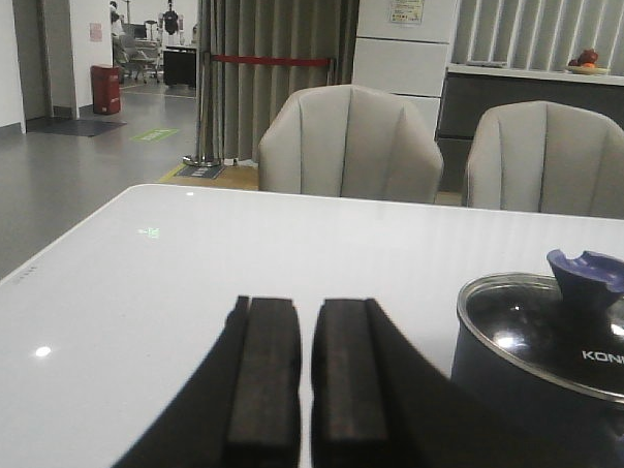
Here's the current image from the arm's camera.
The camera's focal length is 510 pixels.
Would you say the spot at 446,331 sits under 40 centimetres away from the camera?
nope
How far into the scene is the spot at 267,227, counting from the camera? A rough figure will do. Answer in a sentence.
From where the picture was taken, the spot at 267,227 is about 77 centimetres away.
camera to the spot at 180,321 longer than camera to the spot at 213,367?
yep
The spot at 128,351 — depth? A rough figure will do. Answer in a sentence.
The spot at 128,351 lies at roughly 46 centimetres from the camera.
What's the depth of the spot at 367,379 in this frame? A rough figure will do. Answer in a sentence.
The image puts the spot at 367,379 at a depth of 9 centimetres.
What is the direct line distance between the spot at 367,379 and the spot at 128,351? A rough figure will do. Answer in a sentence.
The direct distance between the spot at 367,379 and the spot at 128,351 works out to 41 centimetres.
